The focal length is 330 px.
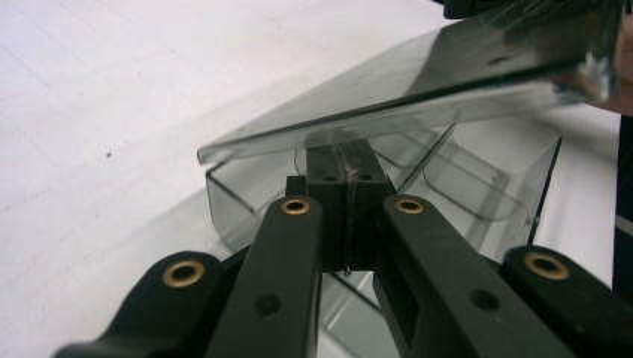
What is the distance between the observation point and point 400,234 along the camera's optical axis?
2.73 inches

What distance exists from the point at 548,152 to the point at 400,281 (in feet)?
0.601

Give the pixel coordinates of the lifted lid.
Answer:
(418,82)

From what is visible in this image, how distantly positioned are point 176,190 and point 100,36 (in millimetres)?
179

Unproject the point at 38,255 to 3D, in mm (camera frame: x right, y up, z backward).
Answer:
(-121, -33, -139)

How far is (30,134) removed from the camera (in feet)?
0.595

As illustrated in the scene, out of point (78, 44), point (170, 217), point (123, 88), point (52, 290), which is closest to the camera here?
point (52, 290)

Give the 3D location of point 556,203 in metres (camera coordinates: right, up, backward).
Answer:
(0.172, -0.017, -0.231)

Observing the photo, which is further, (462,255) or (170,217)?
(170,217)

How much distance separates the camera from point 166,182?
0.584 feet

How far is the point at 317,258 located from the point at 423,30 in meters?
0.429

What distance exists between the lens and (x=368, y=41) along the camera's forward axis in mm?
355

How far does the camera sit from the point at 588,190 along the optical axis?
9.84 inches

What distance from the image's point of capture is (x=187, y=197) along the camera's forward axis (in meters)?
0.174

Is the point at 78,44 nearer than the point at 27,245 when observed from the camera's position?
No

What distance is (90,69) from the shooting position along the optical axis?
23.0cm

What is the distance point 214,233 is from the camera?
0.536ft

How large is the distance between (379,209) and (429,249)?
1.9 cm
